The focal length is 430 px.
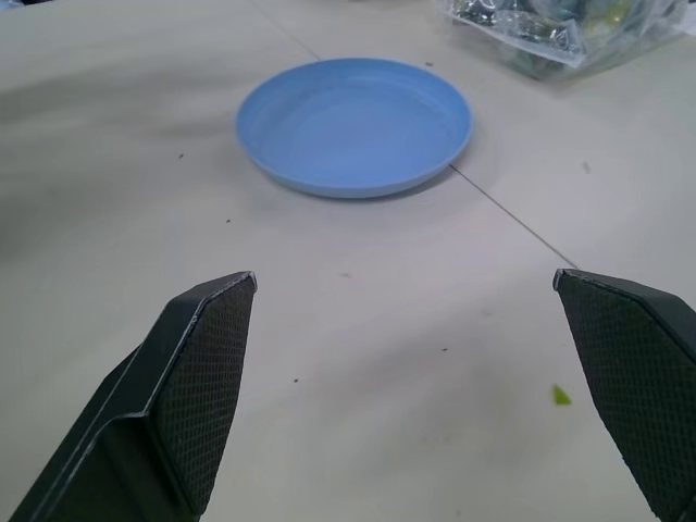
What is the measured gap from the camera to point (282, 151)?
1.176ft

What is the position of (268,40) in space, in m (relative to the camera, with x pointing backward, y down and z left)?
(-0.510, -0.263, 0.090)

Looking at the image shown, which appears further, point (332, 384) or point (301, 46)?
point (301, 46)

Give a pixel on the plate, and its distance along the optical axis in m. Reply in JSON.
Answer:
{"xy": [353, 125], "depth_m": 0.388}

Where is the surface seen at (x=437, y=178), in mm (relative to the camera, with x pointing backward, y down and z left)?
(-340, -65, -75)

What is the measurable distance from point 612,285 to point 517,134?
1.110 ft

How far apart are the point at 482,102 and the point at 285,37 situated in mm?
257

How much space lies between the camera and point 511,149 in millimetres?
368

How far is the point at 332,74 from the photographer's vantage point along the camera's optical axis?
0.419m

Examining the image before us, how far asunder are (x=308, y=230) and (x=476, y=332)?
0.130 metres

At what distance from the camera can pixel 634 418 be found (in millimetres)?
75

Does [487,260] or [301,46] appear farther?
[301,46]

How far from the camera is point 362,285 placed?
26.6cm

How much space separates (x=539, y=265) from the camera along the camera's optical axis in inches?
11.03

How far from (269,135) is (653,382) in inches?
13.81

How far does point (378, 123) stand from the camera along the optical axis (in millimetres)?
390

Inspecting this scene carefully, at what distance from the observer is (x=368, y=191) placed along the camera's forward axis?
306 millimetres

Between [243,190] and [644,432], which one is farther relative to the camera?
[243,190]
